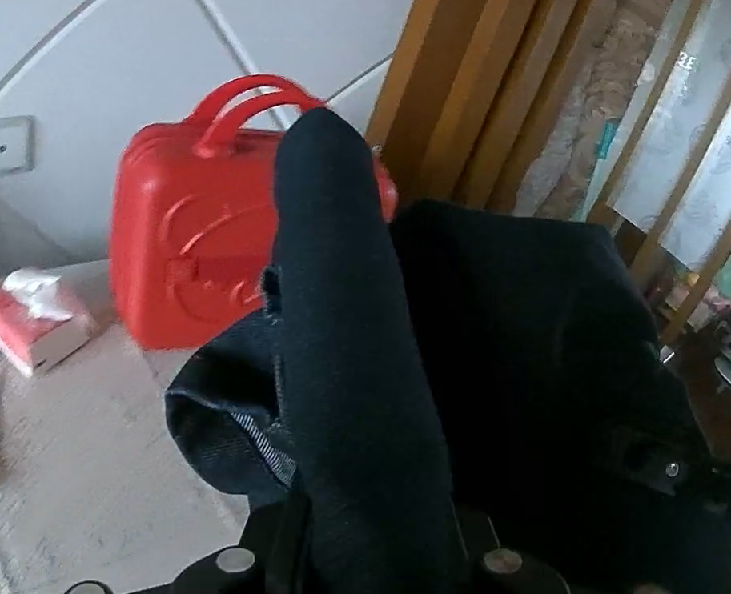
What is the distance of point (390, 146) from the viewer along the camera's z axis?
0.85 m

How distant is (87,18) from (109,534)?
2.031 ft

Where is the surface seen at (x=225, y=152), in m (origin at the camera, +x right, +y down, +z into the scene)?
(-0.127, -0.134, 0.428)

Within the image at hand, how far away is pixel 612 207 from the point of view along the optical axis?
57.53 inches

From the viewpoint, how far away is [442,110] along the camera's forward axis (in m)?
0.86

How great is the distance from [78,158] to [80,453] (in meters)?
0.45

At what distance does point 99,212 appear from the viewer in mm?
693

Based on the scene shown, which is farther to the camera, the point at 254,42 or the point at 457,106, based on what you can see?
the point at 457,106

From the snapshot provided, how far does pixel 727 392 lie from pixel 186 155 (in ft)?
13.54

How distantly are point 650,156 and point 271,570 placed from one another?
5.441ft

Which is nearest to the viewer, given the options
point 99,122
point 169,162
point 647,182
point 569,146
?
point 169,162

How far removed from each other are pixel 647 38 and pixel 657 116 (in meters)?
0.36

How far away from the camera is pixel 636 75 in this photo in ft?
3.52

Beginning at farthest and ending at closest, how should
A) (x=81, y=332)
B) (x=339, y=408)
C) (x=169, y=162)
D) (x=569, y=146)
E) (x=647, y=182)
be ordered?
1. (x=647, y=182)
2. (x=569, y=146)
3. (x=81, y=332)
4. (x=169, y=162)
5. (x=339, y=408)

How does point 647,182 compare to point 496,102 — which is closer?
point 496,102

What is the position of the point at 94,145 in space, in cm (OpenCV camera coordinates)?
(-39.5, -23.2, 62.6)

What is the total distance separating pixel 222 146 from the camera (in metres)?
0.43

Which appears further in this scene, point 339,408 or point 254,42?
point 254,42

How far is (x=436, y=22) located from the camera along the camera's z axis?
2.391 ft

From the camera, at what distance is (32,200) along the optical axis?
1.982 feet

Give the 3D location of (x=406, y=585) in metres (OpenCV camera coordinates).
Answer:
(0.008, 0.052, 0.079)

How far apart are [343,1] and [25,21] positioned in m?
0.50

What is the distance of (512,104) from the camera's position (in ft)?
2.90
